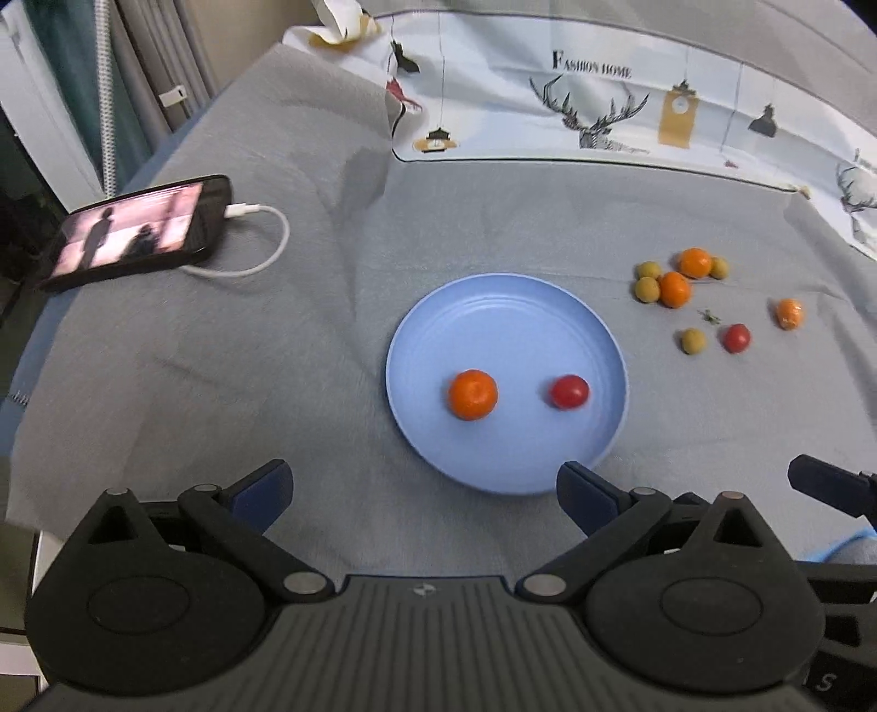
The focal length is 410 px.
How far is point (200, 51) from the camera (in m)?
0.60
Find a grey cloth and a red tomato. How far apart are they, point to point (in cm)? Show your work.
Grey cloth: at (175, 382), depth ~ 20.2 cm
Red tomato: at (570, 391), depth ~ 30.6 cm
Difference in the image plane ~ 25.7 cm
Depth difference = 30.6 - 20.2 = 10.4 cm
Total distance = sqrt(difference in the image plane**2 + depth difference**2) = sqrt(25.7**2 + 10.4**2) = 27.7 cm
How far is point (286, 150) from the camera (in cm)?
30.0
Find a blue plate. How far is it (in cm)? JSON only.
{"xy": [522, 329], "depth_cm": 35.4}
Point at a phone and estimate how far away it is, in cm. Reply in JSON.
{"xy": [165, 226], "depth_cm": 21.5}
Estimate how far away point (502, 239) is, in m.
0.41
